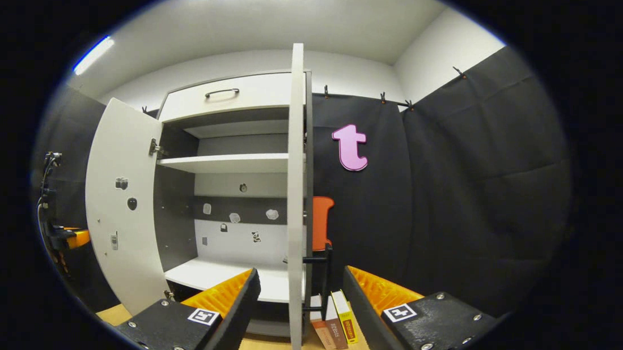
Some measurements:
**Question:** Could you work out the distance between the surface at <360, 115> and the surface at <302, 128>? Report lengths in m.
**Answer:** around 0.503m

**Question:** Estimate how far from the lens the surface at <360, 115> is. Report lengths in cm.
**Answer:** around 52.3cm

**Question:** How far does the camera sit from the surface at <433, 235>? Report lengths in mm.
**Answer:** around 365mm

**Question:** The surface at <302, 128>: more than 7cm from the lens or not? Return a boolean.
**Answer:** true

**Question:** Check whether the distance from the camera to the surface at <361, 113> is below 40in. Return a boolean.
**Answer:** true

